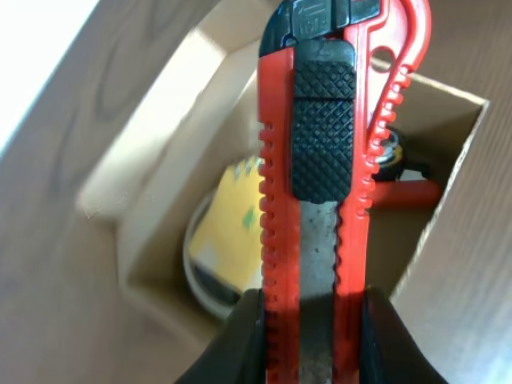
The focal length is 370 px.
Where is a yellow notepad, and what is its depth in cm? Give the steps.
Location: (225, 248)
Opposite edges: (224, 281), (225, 169)
Apparent size = sqrt((225 - 224)^2 + (281 - 169)^2) = 112 px
Physical size ≈ 6.9 cm
Depth = focal length * physical size / apparent size = 370 * 6.9 / 112 = 22.8 cm
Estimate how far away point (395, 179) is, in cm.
28.3
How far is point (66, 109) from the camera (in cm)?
40.7
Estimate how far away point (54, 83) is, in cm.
42.5
